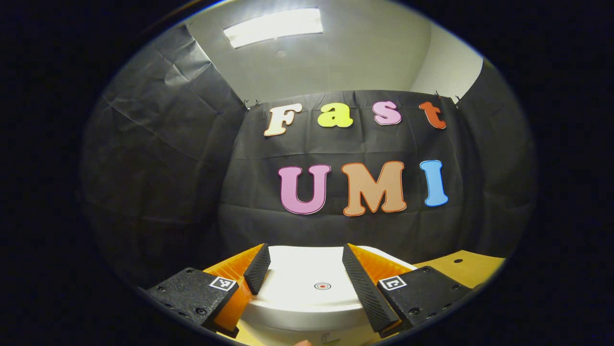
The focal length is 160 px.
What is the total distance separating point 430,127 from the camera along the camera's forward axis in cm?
66.6

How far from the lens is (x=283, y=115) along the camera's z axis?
1.014 meters

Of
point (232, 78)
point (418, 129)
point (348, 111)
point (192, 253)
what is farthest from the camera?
point (232, 78)

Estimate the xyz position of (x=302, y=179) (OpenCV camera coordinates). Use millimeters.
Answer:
(-25, 34, 826)

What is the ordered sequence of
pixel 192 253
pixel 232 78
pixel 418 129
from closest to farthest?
pixel 192 253
pixel 418 129
pixel 232 78

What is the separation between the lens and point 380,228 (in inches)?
24.92

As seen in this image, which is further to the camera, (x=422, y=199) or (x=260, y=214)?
(x=260, y=214)

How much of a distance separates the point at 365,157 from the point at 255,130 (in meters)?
0.792

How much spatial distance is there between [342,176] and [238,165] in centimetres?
69.0

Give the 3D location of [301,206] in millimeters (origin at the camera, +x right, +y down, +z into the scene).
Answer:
(-29, 193, 778)

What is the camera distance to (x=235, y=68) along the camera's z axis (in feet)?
4.771

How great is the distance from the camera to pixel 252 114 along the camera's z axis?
3.647ft

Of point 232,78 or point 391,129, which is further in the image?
point 232,78

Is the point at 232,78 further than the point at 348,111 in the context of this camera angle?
Yes

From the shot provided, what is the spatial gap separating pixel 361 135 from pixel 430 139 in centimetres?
43.5

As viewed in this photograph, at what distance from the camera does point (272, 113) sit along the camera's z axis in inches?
41.68

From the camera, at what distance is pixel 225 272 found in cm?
7.9

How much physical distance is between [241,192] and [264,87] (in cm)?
190.3

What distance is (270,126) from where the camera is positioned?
1.013 metres

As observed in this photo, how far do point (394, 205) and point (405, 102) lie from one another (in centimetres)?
78.7

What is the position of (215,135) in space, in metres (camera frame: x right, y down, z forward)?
(-0.569, -0.272, 0.791)

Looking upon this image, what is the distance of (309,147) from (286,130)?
23.7 centimetres

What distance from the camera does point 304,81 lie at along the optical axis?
1784mm
